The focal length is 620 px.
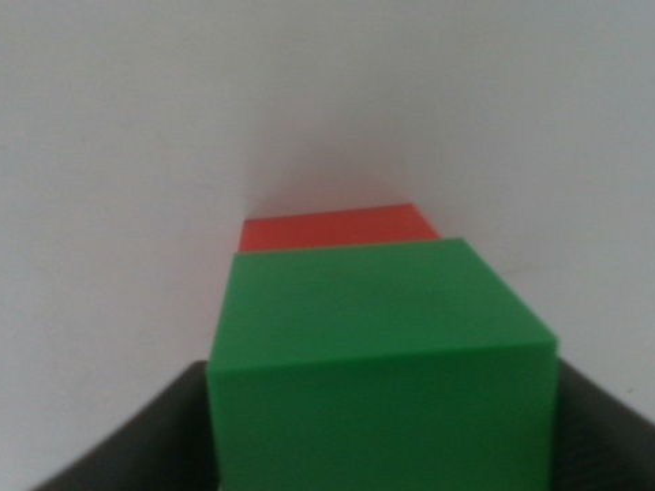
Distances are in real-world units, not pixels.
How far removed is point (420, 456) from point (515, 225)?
0.333 ft

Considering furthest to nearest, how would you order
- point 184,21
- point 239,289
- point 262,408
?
point 184,21 → point 239,289 → point 262,408

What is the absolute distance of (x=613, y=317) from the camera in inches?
7.58

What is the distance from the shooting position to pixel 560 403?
0.311 ft

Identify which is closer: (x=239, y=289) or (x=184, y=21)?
(x=239, y=289)

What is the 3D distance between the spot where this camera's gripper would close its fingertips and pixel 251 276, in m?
0.042

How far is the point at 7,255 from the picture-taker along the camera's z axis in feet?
0.583

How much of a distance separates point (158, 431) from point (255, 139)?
100 mm

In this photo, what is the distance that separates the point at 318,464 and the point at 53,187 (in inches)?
4.58

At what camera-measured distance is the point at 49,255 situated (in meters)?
0.179

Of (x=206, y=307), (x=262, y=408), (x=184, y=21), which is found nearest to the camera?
(x=262, y=408)

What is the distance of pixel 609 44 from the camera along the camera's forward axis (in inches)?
6.66

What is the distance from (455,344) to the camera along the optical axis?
0.338ft

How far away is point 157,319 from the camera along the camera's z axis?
0.612 feet

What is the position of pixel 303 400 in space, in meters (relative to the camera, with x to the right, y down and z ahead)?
(-0.004, 0.024, 0.097)

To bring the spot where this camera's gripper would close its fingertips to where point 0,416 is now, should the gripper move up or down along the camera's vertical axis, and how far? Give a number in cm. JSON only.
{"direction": "down", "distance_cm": 2.2}

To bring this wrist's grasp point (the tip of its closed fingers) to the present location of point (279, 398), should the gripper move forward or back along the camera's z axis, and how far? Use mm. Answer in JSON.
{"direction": "back", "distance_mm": 22}

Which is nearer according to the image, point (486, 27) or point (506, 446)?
point (506, 446)

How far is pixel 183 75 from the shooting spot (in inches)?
6.58

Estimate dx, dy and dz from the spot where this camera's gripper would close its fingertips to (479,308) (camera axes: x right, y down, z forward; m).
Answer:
(0.019, -0.017, 0.003)

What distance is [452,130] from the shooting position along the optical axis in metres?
0.174

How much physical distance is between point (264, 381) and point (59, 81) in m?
0.113

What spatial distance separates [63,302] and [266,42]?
0.093 m

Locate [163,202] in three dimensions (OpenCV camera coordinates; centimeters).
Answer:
(-4.6, -1.2, 17.6)

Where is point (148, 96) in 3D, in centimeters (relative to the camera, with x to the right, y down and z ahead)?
(-4.8, -4.0, 16.8)

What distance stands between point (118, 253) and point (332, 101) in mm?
74

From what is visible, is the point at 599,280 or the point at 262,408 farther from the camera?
the point at 599,280
